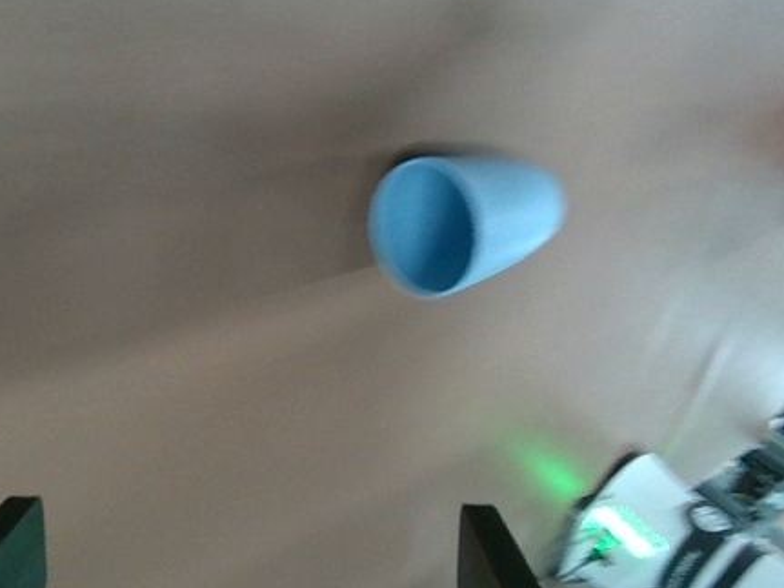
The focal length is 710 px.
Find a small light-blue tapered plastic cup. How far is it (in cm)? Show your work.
Pixel: (455, 221)
Edge pixels: (467, 157), (467, 286)
Size in pixels = 286 − 157 = 129 px
Physical size ≈ 7.2 cm
Distance = focal length × physical size / size in pixels = 710 × 7.2 / 129 = 39.6 cm
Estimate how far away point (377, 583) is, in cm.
66.1
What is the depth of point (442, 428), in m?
0.593
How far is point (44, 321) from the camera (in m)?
0.321
